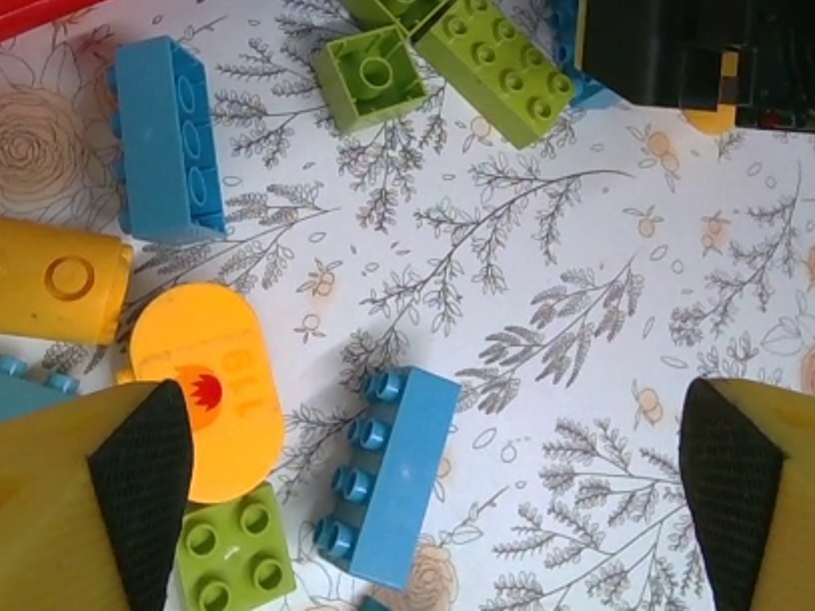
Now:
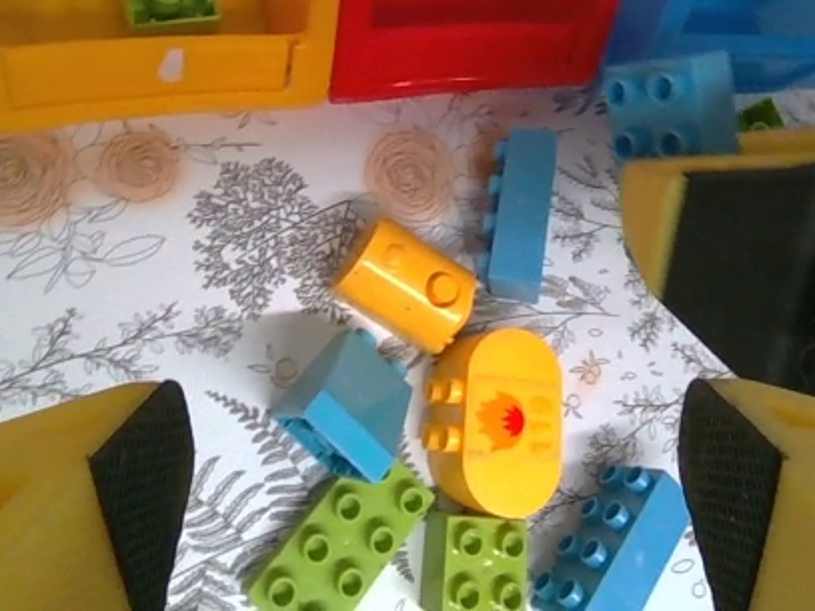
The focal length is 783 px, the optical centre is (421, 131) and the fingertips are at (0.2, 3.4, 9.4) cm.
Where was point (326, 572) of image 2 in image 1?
out of view
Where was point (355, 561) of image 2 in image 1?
out of view
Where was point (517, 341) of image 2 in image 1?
[185, 301]
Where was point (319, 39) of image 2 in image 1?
out of view
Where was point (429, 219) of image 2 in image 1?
[64, 189]
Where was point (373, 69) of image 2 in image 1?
out of view
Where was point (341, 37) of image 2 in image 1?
out of view
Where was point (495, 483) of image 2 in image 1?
[207, 469]
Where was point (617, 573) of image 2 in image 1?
[385, 496]
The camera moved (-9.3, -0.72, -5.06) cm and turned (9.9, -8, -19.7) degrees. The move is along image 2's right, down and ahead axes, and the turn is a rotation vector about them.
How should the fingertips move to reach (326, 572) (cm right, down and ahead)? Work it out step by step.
Match in image 1: out of view, so can't triangulate
Depth ≈ 25.3 cm
Right of the camera ≈ -3.1 cm
Down from the camera ≈ 14.4 cm
From the fingertips = (right, down, depth) − fingertips = (-3.1, 14.4, 25.3) − (0.2, 3.4, 9.4) = (-3.3, 11.0, 15.9) cm
Between the fingers? no
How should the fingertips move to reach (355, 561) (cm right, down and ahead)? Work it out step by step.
Match in image 1: out of view, so can't triangulate
Depth ≈ 25.7 cm
Right of the camera ≈ -2.2 cm
Down from the camera ≈ 14.3 cm
From the fingertips = (right, down, depth) − fingertips = (-2.2, 14.3, 25.7) − (0.2, 3.4, 9.4) = (-2.4, 10.9, 16.3) cm
Between the fingers? no
